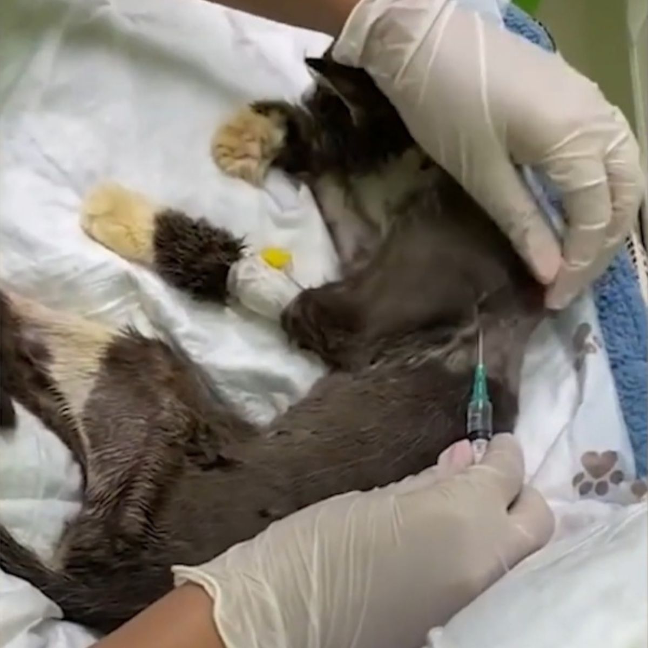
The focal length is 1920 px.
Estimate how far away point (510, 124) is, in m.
0.859
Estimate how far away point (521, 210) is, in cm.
86.9
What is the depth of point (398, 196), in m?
0.914
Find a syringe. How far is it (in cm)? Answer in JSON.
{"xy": [479, 409], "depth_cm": 86.0}
